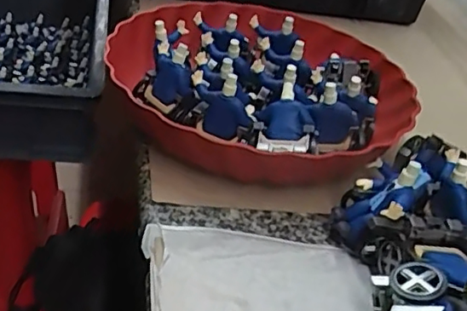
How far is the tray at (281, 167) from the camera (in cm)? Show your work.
Opposite edges: (106, 42), (415, 126)
Physical size ≈ 26.2 cm
Size in the image = sqrt((415 - 106)^2 + (126 - 42)^2) = 320 px
Focal length ≈ 590 px
Distance from the camera = focal length * physical size / size in the image = 590 * 26.2 / 320 = 48.3 cm
